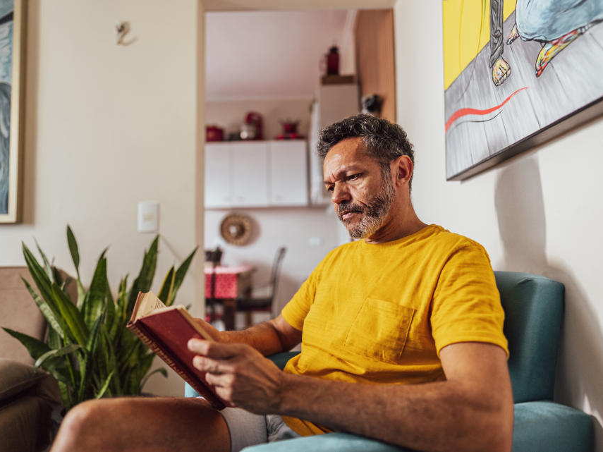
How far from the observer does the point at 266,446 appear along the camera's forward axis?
74 cm

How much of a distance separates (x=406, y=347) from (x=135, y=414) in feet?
1.91

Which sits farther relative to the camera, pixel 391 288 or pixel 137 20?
pixel 137 20

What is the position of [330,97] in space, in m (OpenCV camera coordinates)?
(0.24, -1.07, 3.75)

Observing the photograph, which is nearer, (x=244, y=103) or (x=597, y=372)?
(x=597, y=372)

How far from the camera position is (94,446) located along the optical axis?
88 cm

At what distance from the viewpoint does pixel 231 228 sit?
19.6 ft

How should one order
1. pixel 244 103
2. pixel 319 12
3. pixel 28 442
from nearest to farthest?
pixel 28 442, pixel 319 12, pixel 244 103

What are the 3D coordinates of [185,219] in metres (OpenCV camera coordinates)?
(-0.58, -0.03, 2.21)

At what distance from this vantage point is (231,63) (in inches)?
201

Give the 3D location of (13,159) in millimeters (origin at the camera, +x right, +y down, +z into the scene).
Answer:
(-1410, -325, 2152)

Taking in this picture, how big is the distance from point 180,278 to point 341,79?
8.36ft

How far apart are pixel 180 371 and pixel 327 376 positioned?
34 centimetres

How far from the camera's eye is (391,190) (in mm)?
1171

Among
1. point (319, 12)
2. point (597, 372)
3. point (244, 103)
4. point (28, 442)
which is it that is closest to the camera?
point (597, 372)

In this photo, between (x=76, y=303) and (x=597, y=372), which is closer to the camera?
(x=597, y=372)

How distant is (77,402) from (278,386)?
1.35m

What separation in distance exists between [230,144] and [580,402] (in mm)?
5335

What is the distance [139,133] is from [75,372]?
3.82ft

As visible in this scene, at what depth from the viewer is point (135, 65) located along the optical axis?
227 centimetres

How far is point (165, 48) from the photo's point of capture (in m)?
2.28

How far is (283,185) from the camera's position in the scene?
577 cm

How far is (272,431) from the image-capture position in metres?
1.10
